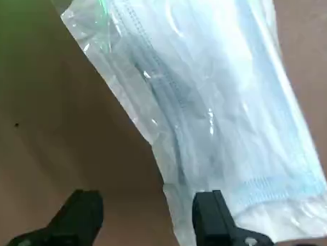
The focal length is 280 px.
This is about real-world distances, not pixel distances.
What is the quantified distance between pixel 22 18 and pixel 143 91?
137mm

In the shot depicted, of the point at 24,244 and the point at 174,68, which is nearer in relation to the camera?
the point at 24,244

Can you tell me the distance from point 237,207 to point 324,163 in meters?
0.07

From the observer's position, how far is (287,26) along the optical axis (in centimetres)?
18.7

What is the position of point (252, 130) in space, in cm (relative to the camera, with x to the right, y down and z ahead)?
(6.3, 0.6, 19.8)

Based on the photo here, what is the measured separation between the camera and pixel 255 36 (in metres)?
0.19

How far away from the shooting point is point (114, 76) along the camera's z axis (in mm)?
202

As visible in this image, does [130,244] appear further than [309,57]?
Yes

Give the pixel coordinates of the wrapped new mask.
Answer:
[206,98]

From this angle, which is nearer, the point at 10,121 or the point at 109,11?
the point at 109,11

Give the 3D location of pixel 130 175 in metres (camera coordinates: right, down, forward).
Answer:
(-0.030, 0.048, 0.252)

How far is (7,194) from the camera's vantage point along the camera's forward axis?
0.30 m

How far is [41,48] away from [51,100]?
0.05 metres

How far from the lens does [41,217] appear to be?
295 mm

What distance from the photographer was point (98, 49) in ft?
0.66

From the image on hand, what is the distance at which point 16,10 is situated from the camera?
0.24m

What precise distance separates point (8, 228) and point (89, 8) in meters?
0.26

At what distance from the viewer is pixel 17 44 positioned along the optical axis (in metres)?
0.25
